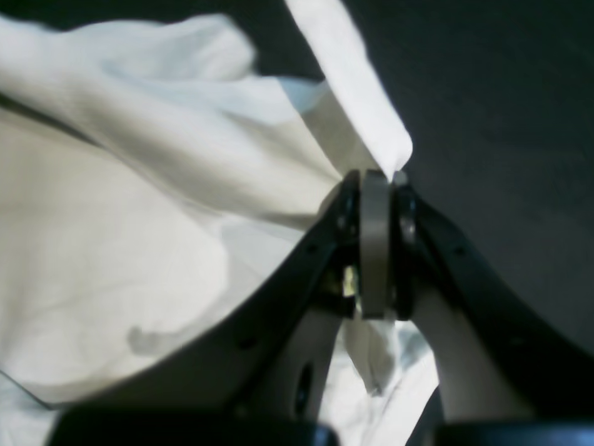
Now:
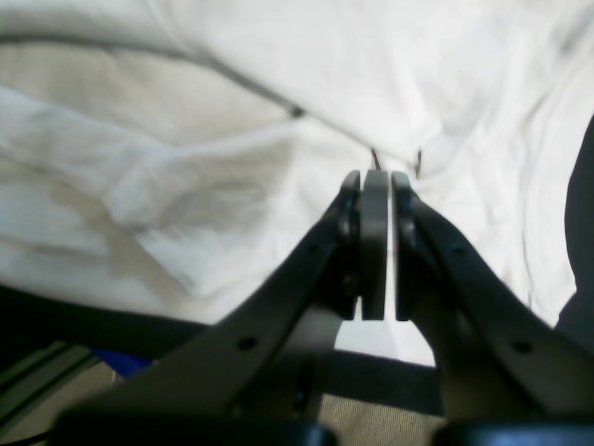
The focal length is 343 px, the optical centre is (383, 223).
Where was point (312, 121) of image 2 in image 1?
hidden
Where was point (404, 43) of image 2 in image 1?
hidden
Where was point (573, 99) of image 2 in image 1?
[420, 373]
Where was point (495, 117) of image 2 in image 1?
[343, 390]
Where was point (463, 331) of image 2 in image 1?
on the gripper
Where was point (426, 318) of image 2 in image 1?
on the gripper
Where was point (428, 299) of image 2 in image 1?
on the gripper
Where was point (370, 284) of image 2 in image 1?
on the gripper
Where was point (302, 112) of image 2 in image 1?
hidden
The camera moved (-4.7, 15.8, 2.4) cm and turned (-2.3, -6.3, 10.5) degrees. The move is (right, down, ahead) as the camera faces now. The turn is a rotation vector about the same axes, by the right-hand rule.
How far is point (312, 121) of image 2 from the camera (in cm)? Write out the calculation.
Same point in image 1: hidden, so can't triangulate
Depth ≈ 17.9 cm
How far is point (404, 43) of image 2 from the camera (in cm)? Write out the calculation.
Same point in image 1: hidden, so can't triangulate
Depth ≈ 18.2 cm
